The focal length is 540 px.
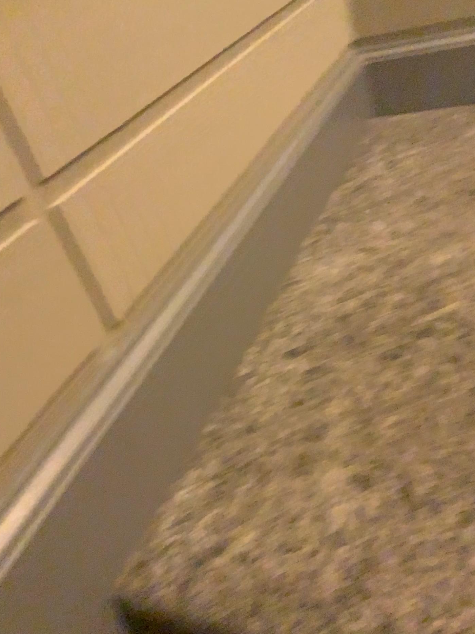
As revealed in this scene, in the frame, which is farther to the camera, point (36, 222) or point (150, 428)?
point (150, 428)

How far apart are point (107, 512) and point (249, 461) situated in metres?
0.32

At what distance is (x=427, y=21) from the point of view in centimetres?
230

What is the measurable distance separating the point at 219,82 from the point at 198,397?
78cm

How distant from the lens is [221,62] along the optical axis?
4.44 feet

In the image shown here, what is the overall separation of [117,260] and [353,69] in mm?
1725

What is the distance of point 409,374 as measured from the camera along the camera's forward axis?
1211 millimetres

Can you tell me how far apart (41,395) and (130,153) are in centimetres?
49

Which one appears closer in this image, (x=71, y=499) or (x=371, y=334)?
(x=71, y=499)

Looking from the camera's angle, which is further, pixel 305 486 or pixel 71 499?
pixel 305 486

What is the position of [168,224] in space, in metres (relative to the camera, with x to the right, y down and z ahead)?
(-0.15, -0.20, 1.16)

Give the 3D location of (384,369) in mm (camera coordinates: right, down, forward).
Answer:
(339, 122, 1248)

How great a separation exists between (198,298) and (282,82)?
2.88 ft

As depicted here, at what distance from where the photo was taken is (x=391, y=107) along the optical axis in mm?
2545

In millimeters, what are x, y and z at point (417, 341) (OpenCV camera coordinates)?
(429, 59, 1288)

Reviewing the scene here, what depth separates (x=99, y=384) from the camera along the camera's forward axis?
3.34ft

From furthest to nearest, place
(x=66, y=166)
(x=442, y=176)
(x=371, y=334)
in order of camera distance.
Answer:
(x=442, y=176), (x=371, y=334), (x=66, y=166)

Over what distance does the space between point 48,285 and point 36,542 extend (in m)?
0.41

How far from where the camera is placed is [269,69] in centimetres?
160

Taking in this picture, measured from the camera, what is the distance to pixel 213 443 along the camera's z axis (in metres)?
1.21

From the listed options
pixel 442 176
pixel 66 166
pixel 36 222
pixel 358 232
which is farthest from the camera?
pixel 442 176

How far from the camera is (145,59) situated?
1.07m

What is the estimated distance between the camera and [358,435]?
1119mm
